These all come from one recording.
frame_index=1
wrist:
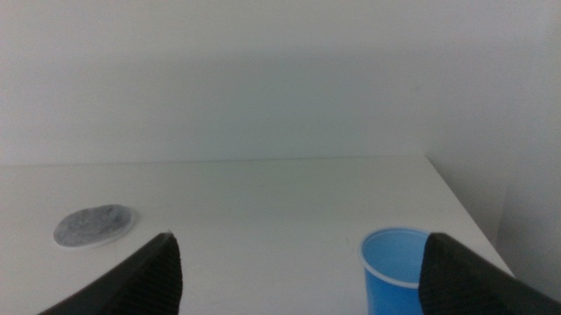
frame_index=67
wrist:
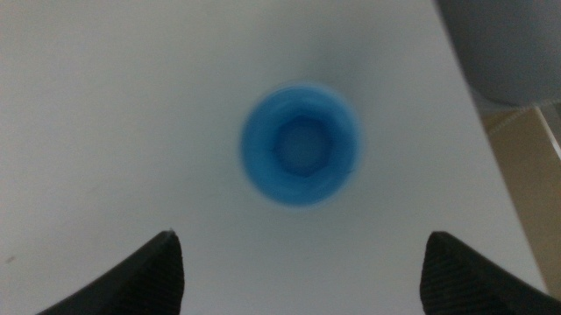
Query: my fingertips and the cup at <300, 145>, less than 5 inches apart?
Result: No
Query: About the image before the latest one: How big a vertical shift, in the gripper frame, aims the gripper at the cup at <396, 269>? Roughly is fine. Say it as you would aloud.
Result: Five inches down
